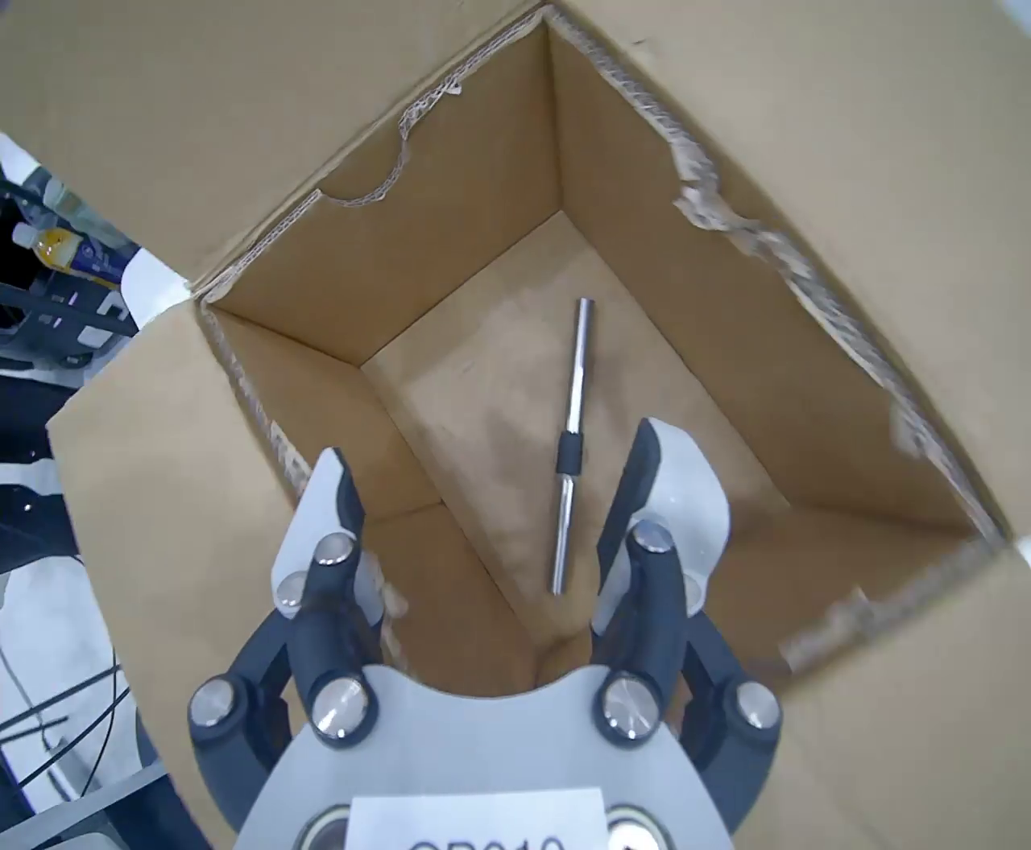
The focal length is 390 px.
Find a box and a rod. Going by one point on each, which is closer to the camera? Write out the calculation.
Box: at (782, 199), depth ~ 15.1 cm
Rod: at (570, 441), depth ~ 30.0 cm
Compare the depths: 15.1 < 30.0
Closer: box
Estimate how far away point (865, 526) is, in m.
0.193
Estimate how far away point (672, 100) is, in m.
0.160
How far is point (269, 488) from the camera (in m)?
0.185
